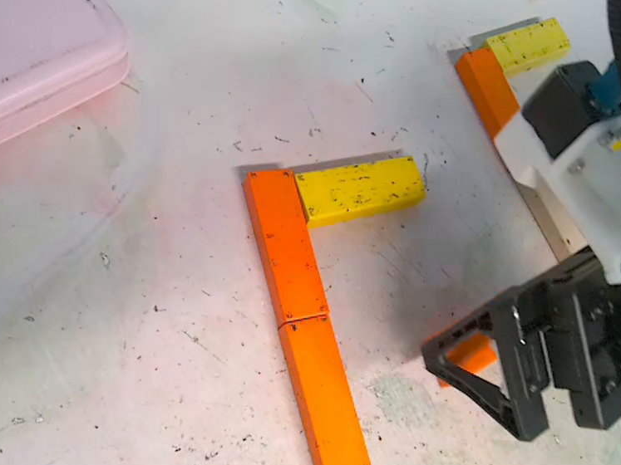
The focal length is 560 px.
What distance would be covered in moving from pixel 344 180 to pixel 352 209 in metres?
0.019

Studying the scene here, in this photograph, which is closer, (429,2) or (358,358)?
(358,358)

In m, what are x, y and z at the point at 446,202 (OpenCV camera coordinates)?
(0.098, -0.017, 0.402)

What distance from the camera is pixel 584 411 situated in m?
0.229

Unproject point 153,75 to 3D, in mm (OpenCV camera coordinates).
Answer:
(-93, -84, 359)

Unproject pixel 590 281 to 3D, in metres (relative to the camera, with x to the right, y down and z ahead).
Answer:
(0.126, 0.022, 0.243)

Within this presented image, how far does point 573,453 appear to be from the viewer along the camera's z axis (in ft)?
1.187

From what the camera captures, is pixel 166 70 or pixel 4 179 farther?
pixel 166 70

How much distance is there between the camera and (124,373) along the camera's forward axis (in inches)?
11.34

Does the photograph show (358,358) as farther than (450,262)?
No

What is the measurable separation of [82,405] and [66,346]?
29 mm

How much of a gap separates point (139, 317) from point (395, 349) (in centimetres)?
15.4

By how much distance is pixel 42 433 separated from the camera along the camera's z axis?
0.873ft

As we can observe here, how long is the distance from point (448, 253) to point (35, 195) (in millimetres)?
254

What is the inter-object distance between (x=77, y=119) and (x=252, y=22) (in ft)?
0.440

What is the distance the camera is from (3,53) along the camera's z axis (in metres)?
0.294

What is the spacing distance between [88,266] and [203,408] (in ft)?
0.304

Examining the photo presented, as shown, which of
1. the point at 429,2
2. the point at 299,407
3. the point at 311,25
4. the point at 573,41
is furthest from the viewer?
the point at 573,41

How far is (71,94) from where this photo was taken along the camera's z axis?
1.049ft

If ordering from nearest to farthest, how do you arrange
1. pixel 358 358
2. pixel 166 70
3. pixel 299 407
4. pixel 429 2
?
pixel 299 407 → pixel 358 358 → pixel 166 70 → pixel 429 2

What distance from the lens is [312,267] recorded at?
0.332 m

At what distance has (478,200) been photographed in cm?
41.3

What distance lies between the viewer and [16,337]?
279 millimetres
